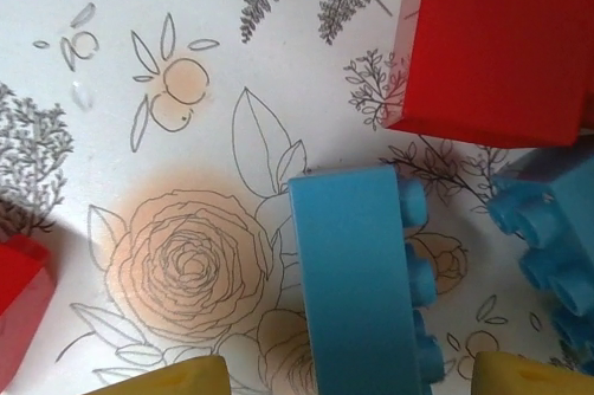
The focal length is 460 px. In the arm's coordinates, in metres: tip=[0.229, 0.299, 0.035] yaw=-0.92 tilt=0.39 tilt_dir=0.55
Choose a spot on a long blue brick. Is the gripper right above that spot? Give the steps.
Long blue brick: at (361, 317)
Spot straight below the gripper: (352, 375)
Offset right in the image ≈ 0.002 m
Offset up in the image ≈ 0.015 m
Image right, in the arm's axes = (cos(yaw), sin(yaw)) = (cos(-0.92), sin(-0.92)) = (0.606, -0.796)
Image up, in the arm's axes = (-sin(yaw), cos(yaw)) = (0.796, 0.606)
Move = offset right * image right + offset up * image up = 0.002 * (0.606, -0.796) + 0.015 * (0.796, 0.606) = (0.013, 0.007) m
Goal = tip + move = (0.229, 0.299) + (0.013, 0.007) = (0.242, 0.306) m
Distance to move = sqrt(0.013^2 + 0.007^2) = 0.015 m
Lined up (within 0.02 m)? 0.015 < 0.02, so yes
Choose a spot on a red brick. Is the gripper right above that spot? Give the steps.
Red brick: at (509, 21)
Spot straight below the gripper: (352, 375)
Offset right in the image ≈ 0.027 m
Offset up in the image ≈ 0.066 m
Image right, in the arm's axes = (cos(yaw), sin(yaw)) = (cos(-0.92), sin(-0.92)) = (0.606, -0.796)
Image up, in the arm's axes = (-sin(yaw), cos(yaw)) = (0.796, 0.606)
Move = offset right * image right + offset up * image up = 0.027 * (0.606, -0.796) + 0.066 * (0.796, 0.606) = (0.069, 0.019) m
Goal = tip + move = (0.229, 0.299) + (0.069, 0.019) = (0.298, 0.318) m
Distance to move = sqrt(0.069^2 + 0.019^2) = 0.072 m
Lined up (within 0.02 m)? 0.072 >= 0.02, so no
